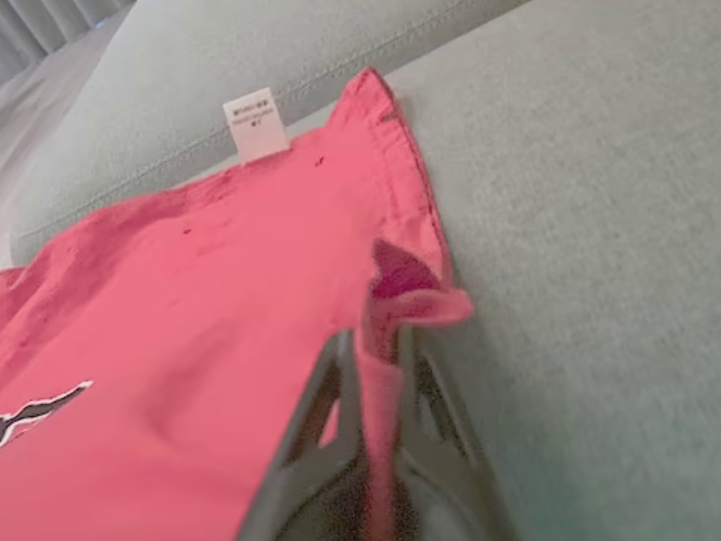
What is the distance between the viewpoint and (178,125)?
642 millimetres

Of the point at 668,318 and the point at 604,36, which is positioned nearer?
the point at 668,318

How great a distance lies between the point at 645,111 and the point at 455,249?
3.28 inches

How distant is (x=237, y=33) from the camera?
2.266 feet

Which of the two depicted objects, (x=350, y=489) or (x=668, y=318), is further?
(x=668, y=318)

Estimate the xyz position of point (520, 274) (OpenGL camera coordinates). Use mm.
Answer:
(49, -1, -225)

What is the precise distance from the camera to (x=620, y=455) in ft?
0.56

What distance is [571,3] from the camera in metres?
0.37

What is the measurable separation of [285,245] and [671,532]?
0.17 m

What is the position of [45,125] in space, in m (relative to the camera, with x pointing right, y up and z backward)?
(-1.104, 0.506, -2.605)

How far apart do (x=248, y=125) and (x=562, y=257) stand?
18.3 centimetres

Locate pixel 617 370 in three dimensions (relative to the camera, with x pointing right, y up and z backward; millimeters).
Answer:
(65, -25, -185)

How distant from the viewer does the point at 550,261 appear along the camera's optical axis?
223 millimetres

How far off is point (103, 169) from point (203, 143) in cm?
10.4

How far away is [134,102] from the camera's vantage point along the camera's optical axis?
0.70 m

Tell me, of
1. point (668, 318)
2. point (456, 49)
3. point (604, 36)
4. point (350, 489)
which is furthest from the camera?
point (456, 49)

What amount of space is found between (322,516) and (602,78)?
0.26m

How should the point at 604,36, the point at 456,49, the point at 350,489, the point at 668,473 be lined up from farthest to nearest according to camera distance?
the point at 456,49
the point at 604,36
the point at 668,473
the point at 350,489

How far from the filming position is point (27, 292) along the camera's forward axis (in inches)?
14.34

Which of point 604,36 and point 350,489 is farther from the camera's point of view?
point 604,36

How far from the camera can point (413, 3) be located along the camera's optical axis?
1.954 feet

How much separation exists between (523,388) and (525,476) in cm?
2.6

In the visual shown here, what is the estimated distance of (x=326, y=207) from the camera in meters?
0.29
